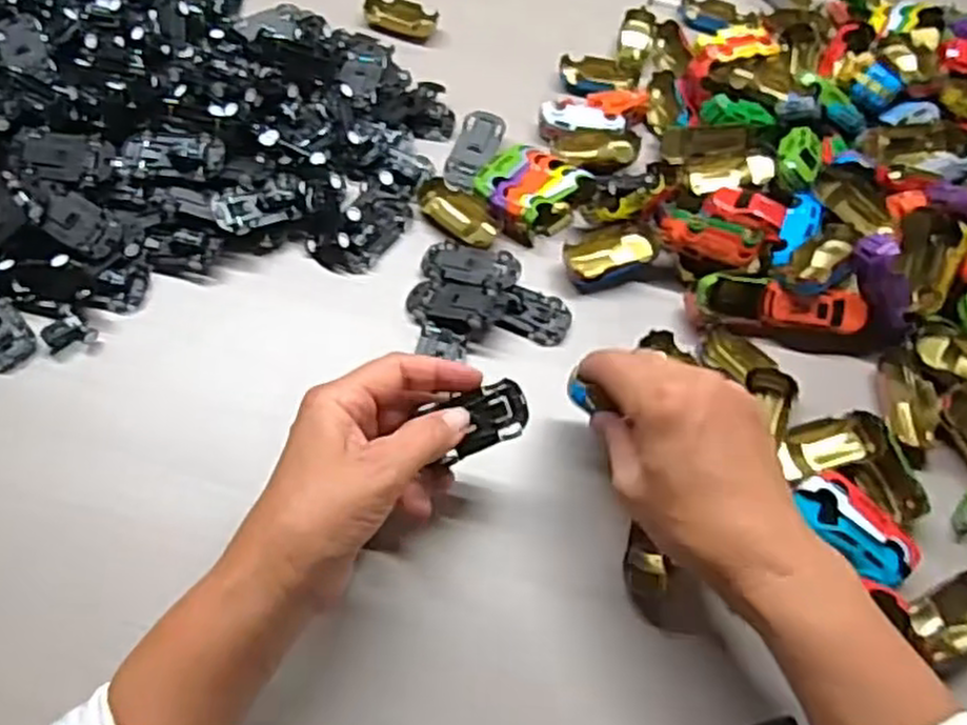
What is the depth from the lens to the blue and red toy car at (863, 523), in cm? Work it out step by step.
Edge pixels: (805, 479), (906, 581)
Real size across the view ~ 7.8 cm
Size in pixels = sqrt((906 - 805)**2 + (581 - 479)**2) = 144 px
Focal length ~ 780 px
Distance from the camera = focal length * real size / size in pixels = 780 * 7.8 / 144 = 42.2 cm
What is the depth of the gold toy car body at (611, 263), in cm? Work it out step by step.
Edge pixels: (565, 270), (657, 245)
Real size across the view ~ 6.4 cm
Size in pixels = sqrt((657 - 565)**2 + (270 - 245)**2) = 95 px
Distance from the camera = focal length * real size / size in pixels = 780 * 6.4 / 95 = 52.5 cm
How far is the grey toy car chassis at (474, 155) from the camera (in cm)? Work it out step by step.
Edge pixels: (491, 113), (455, 186)
Real size across the view ~ 6.0 cm
Size in pixels = sqrt((491 - 455)**2 + (186 - 113)**2) = 81 px
Distance from the camera = focal length * real size / size in pixels = 780 * 6.0 / 81 = 57.8 cm
